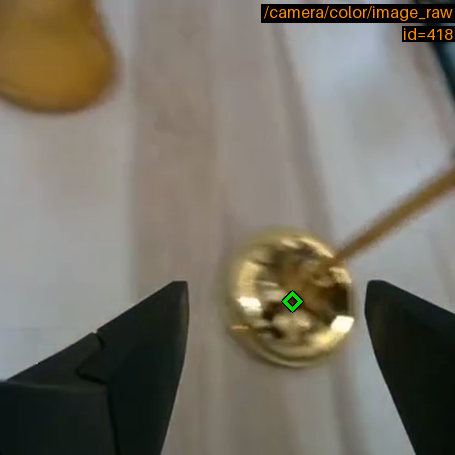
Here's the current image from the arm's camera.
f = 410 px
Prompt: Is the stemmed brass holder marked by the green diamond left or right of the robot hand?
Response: Hmm, right.

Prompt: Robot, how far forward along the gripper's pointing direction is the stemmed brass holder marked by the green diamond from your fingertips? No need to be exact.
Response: I'd say 7 centimeters.

